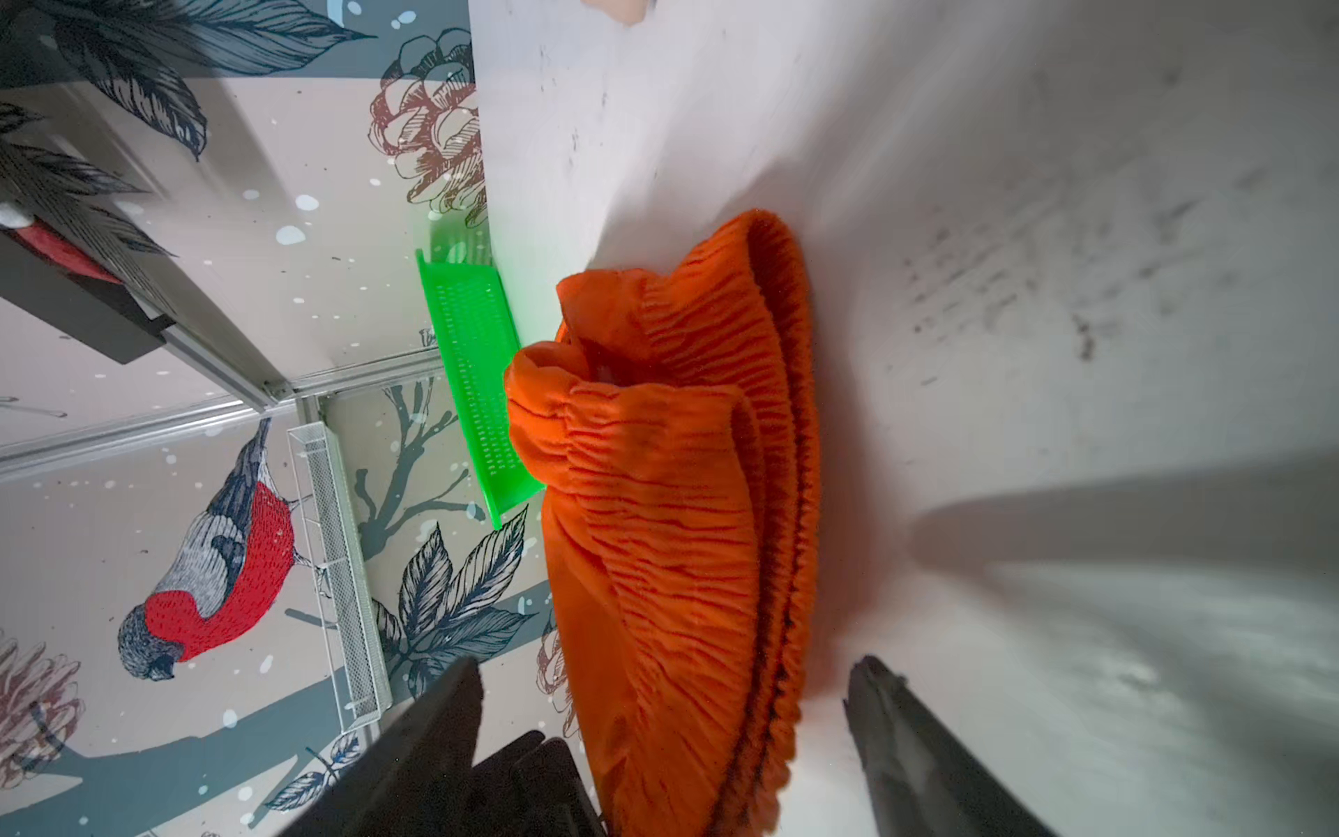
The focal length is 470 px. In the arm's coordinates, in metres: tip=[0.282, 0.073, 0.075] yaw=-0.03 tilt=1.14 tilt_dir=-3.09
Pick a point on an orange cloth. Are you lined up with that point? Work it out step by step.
Orange cloth: pixel (662, 411)
Spot straight below the gripper: (896, 565)
Gap right in the picture ≈ -0.038 m
Gap up in the picture ≈ 0.034 m
Picture right, in the arm's axes = (cos(yaw), sin(yaw)) = (cos(-0.03), sin(-0.03)) = (1.000, -0.030)
Picture up, in the arm's axes = (-sin(yaw), cos(yaw)) = (0.030, 1.000)
Move = gap right · picture right + gap up · picture up = -0.038 · (1.000, -0.030) + 0.034 · (0.030, 1.000) = (-0.037, 0.035) m
Goal = tip + move = (0.282, 0.073) + (-0.037, 0.035) = (0.245, 0.108) m
Length of the move = √((-0.037)² + 0.035²) = 0.051 m
Lined up (within 0.02 m)? 0.051 ≥ 0.02, so no
